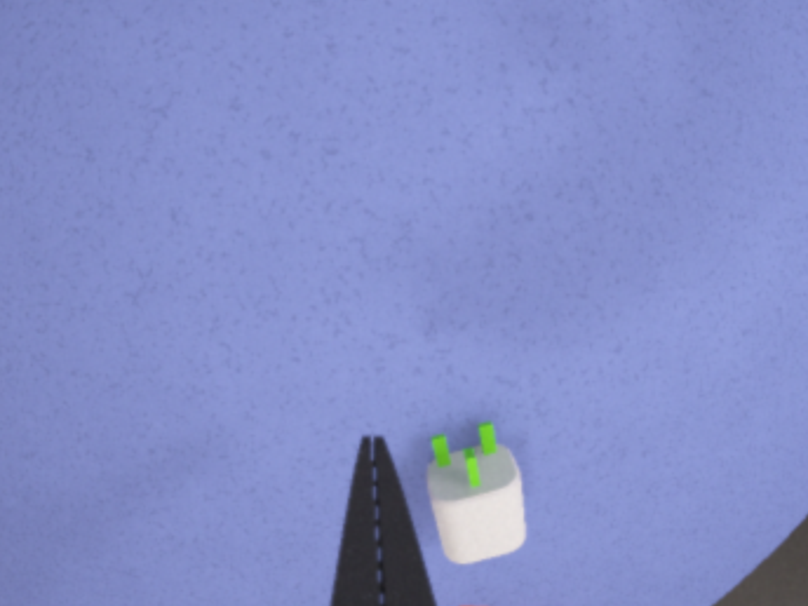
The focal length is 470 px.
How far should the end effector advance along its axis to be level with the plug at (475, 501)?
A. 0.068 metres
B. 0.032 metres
B

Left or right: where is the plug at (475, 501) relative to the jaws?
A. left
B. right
B

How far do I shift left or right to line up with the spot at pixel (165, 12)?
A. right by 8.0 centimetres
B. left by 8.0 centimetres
B

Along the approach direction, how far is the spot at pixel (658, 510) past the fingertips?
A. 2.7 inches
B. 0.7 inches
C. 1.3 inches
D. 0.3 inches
A

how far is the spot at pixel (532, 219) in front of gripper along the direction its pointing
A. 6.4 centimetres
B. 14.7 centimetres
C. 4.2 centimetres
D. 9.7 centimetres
A

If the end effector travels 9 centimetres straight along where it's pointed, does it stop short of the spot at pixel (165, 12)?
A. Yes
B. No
B

